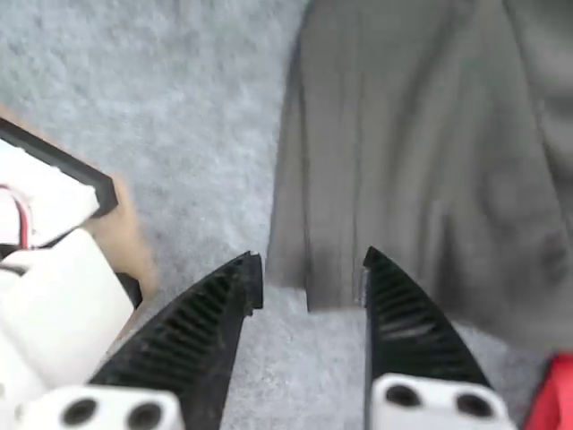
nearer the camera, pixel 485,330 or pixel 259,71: Pixel 259,71
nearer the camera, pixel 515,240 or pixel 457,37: Pixel 457,37
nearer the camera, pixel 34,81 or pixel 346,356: Pixel 34,81
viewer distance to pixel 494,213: 14.7 cm
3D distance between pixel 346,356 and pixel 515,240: 9.0 cm
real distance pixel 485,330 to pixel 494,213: 5.6 cm
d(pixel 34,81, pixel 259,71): 8.4 cm
